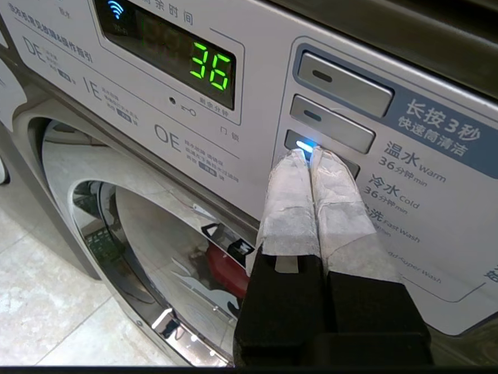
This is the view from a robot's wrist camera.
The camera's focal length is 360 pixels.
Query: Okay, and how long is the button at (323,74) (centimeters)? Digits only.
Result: 2.9
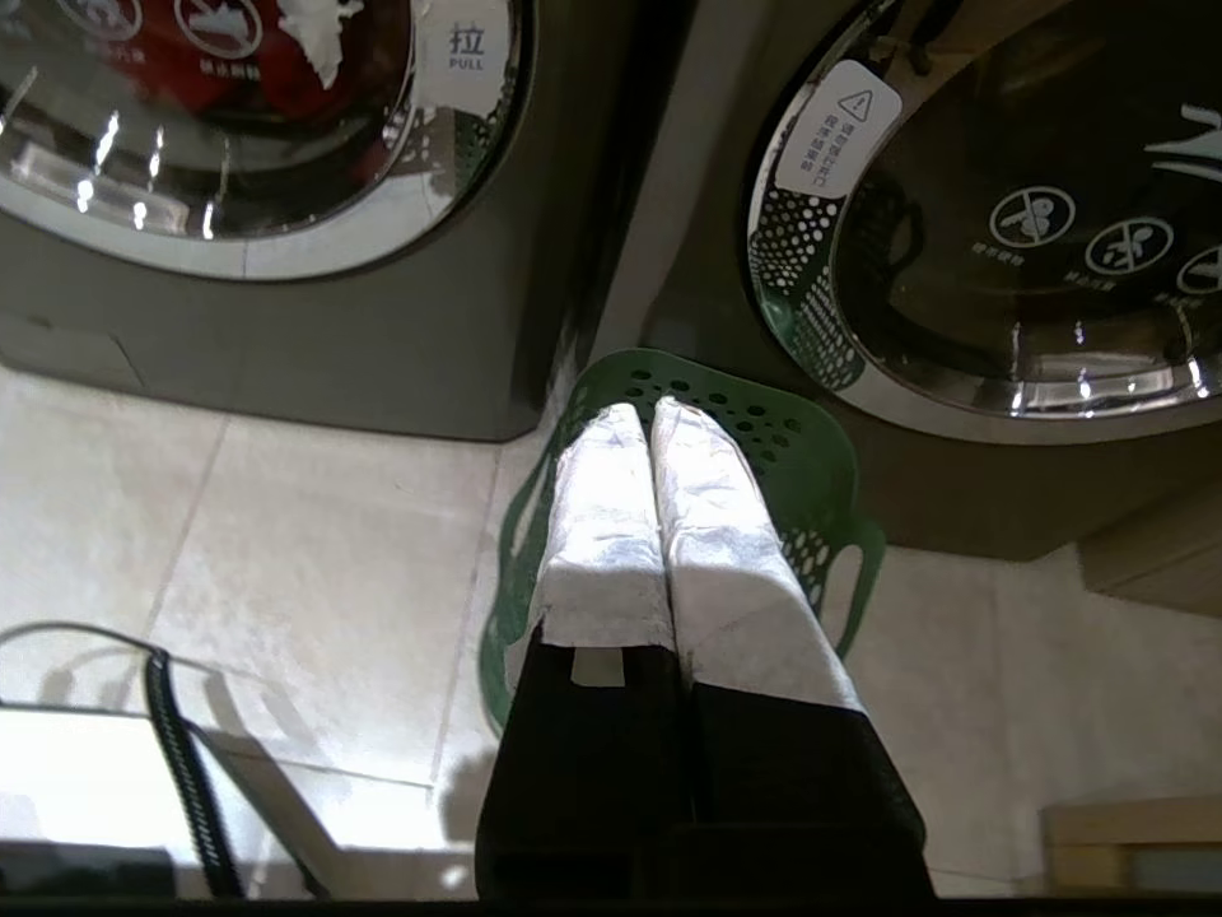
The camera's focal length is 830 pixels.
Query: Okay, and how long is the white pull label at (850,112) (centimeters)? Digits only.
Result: 9.1
